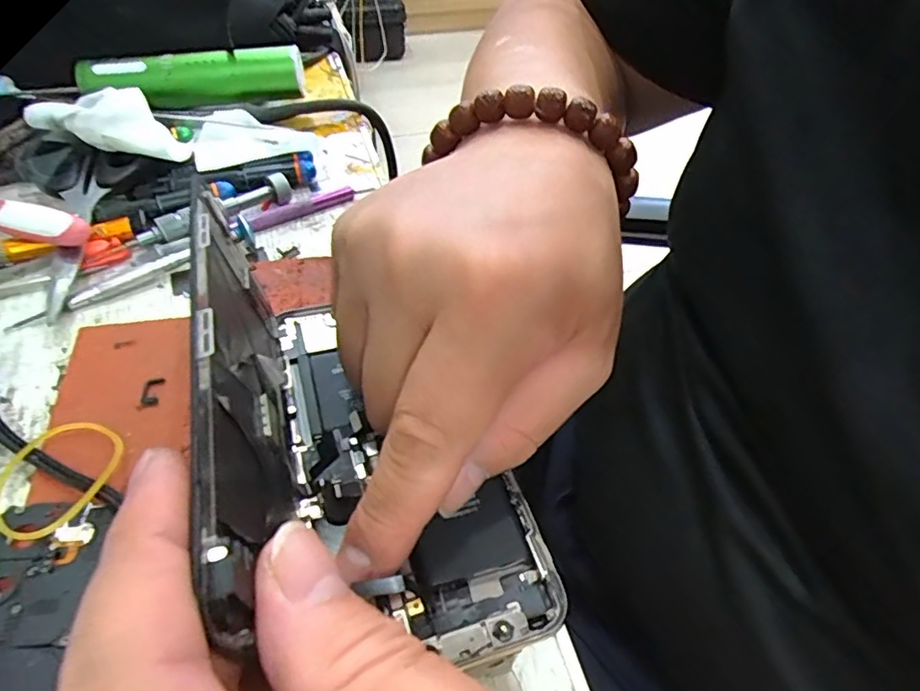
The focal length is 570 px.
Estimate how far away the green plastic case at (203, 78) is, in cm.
38.4
